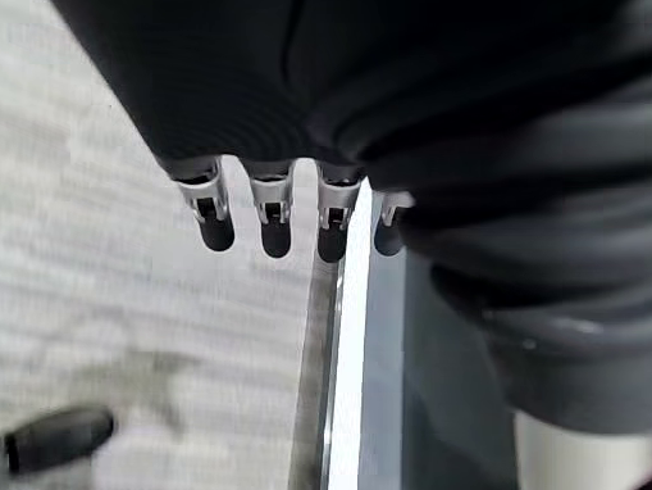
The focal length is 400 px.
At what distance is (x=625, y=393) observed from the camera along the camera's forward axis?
7.1 centimetres

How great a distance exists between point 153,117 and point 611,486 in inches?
5.13

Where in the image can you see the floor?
(49, 249)

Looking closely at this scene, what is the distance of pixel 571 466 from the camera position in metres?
0.09

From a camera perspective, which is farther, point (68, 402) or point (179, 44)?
point (68, 402)

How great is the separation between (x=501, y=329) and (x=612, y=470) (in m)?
0.05

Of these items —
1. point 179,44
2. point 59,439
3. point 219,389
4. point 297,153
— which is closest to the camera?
point 179,44

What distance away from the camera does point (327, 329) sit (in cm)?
72.3

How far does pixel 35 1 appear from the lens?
0.65 meters

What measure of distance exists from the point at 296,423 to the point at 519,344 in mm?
655

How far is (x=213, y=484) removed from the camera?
58.5 cm

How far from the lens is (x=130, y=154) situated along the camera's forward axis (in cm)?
65.0

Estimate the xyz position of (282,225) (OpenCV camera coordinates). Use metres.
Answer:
(-0.022, -0.010, 0.204)

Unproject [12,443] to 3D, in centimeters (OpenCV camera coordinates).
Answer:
(-38.4, 24.3, 47.8)

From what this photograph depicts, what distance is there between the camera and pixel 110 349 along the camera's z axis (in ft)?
1.88

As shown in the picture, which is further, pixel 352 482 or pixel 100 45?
pixel 352 482

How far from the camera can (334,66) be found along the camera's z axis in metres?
0.07

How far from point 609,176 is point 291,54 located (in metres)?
0.05
